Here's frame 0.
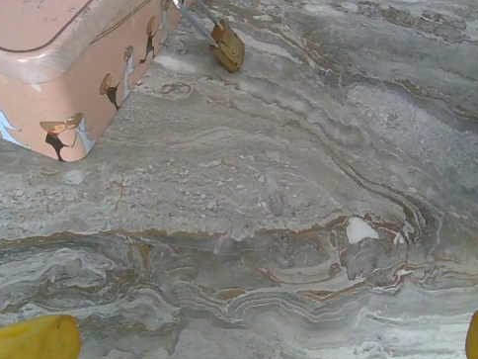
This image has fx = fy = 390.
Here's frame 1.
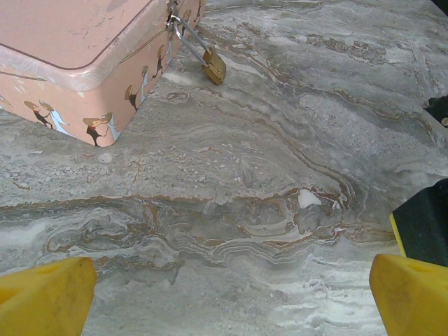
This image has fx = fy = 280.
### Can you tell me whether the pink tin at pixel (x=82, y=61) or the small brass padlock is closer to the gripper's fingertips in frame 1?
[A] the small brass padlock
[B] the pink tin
[B] the pink tin

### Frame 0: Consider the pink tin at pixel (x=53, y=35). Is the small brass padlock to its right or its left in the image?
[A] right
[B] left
[A] right

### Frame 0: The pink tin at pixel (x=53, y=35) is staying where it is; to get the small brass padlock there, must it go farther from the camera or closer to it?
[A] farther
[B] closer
[B] closer

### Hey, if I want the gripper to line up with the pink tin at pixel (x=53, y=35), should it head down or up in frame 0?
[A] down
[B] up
[B] up

